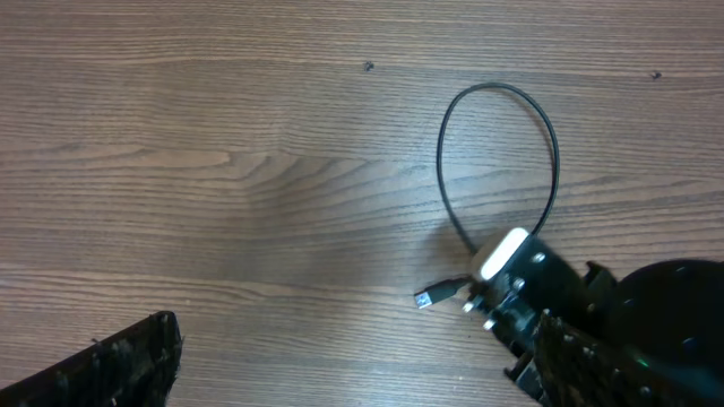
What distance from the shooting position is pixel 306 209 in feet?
1.153

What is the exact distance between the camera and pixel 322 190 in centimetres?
35.1

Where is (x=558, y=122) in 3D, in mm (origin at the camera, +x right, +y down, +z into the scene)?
(185, -77, 347)

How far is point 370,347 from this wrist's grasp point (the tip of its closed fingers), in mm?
280

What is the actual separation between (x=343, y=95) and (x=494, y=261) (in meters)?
0.210

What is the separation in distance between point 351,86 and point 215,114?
13.3 cm

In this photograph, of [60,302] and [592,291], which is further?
[60,302]

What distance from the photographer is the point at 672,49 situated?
1.129 feet

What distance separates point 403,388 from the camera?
355mm

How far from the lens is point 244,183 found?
1.154ft

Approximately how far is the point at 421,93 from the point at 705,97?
26.9cm

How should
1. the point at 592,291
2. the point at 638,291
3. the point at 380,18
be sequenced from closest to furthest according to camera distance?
the point at 638,291 → the point at 592,291 → the point at 380,18

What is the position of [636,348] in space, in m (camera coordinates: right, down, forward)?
(0.108, 0.057, 0.144)

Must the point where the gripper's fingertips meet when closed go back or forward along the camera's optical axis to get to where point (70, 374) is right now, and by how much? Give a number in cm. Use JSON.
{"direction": "back", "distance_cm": 3.4}

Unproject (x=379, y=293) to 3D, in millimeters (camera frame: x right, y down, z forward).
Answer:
(16, 86, 353)

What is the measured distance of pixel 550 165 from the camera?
34.8 cm

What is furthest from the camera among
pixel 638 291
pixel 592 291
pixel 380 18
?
pixel 380 18

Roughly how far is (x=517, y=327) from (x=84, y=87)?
432 millimetres

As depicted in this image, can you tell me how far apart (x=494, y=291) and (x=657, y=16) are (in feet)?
1.064

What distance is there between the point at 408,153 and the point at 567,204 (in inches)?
6.25

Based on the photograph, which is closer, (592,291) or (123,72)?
(592,291)

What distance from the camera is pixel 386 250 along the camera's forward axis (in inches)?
13.85

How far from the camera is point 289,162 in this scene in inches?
13.81

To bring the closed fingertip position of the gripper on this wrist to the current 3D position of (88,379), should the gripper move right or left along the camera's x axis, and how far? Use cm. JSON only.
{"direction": "left", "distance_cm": 4.8}

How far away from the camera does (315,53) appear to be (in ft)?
1.143

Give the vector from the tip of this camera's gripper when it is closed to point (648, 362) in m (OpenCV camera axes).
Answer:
(0.110, 0.027, 0.043)
